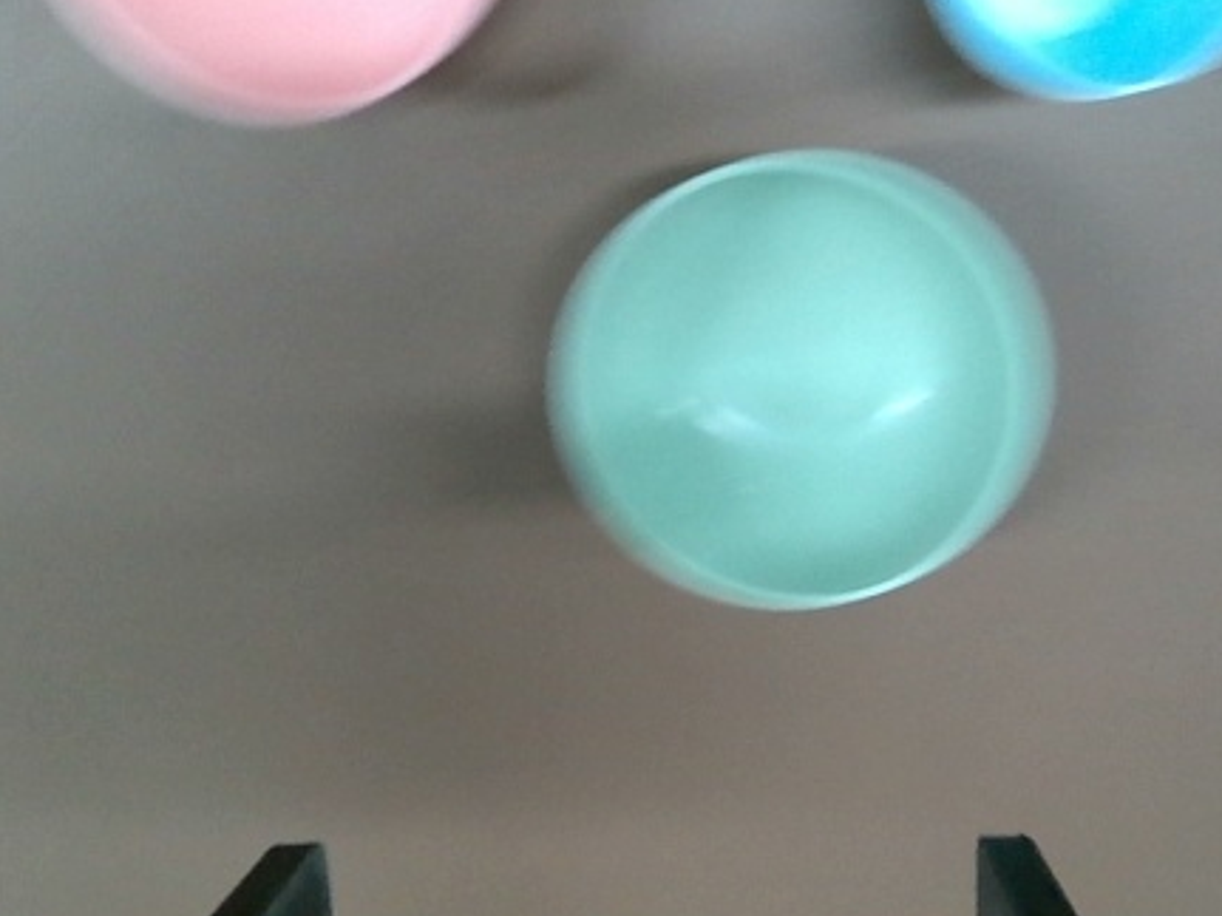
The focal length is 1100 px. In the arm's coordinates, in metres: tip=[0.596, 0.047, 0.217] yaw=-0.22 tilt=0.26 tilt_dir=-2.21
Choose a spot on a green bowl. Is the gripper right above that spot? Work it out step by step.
Green bowl: pixel (800, 375)
Spot straight below the gripper: (759, 414)
Gap right in the picture ≈ 0.012 m
Gap up in the picture ≈ 0.014 m
Picture right, in the arm's axes = (cos(yaw), sin(yaw)) = (cos(-0.22), sin(-0.22)) = (0.976, -0.218)
Picture up, in the arm's axes = (-sin(yaw), cos(yaw)) = (0.218, 0.976)
Move = gap right × picture right + gap up × picture up = 0.012 × (0.976, -0.218) + 0.014 × (0.218, 0.976) = (0.015, 0.011) m
Goal = tip + move = (0.596, 0.047) + (0.015, 0.011) = (0.611, 0.058) m
Distance to move = √(0.015² + 0.011²) = 0.019 m
Lined up (within 0.02 m)? 0.019 < 0.02, so yes
